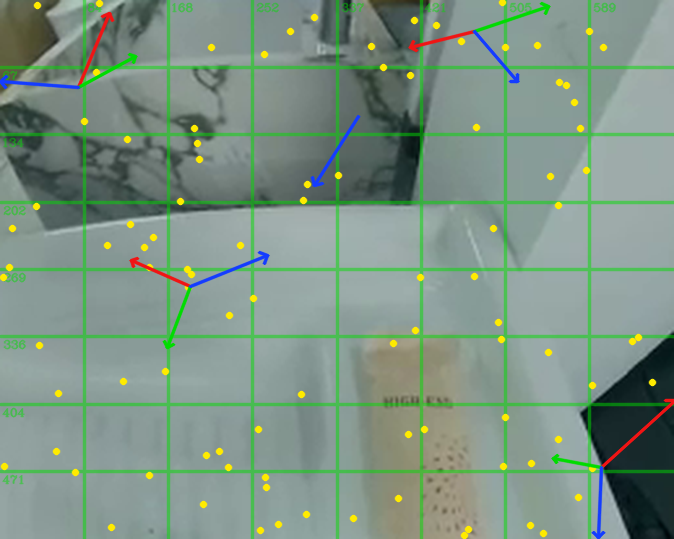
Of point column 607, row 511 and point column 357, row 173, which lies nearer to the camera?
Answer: Point column 607, row 511.
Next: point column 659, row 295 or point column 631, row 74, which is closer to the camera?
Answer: Point column 631, row 74.
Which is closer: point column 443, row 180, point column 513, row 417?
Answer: Point column 513, row 417.
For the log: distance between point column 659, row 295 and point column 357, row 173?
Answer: 37.6 cm.
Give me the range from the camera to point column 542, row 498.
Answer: 13.0 cm.
